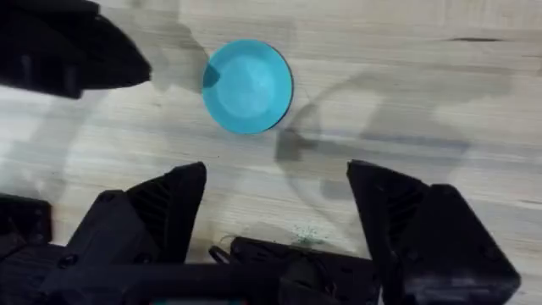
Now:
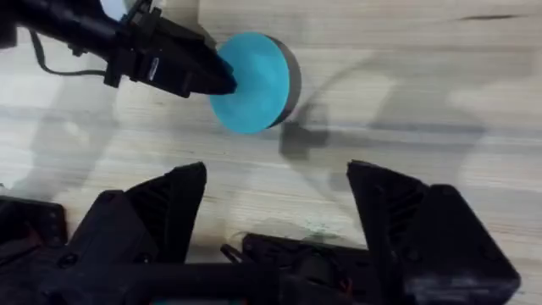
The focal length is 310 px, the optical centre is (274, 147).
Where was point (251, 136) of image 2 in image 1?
[246, 141]
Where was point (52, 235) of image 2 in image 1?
[36, 232]
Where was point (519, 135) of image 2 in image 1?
[500, 152]
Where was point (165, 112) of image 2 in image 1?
[162, 113]
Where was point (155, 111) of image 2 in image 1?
[151, 112]
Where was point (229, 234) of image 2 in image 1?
[217, 237]
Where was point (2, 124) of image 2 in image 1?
out of view
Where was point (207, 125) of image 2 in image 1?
[203, 128]
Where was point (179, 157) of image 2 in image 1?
[173, 158]
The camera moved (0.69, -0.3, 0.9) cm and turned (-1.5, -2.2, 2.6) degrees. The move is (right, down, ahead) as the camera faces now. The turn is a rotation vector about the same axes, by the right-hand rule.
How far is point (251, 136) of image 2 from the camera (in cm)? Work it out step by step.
Same point in image 1: (246, 141)
Lens distortion: small
Corrected for the turn = (246, 141) rotated by (1.5, 2.2, -2.6) degrees = (258, 134)
Parallax in x = 258 − 251 = 7 px, too small to triangulate
Estimated depth ≈ 39.4 cm
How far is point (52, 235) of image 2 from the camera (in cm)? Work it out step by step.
Same point in image 1: (36, 232)
Lens distortion: small
Corrected for the turn = (36, 232) rotated by (1.5, 2.2, -2.6) degrees = (60, 231)
Parallax in x = 60 − 52 = 8 px, too small to triangulate
Estimated depth ≈ 48.3 cm
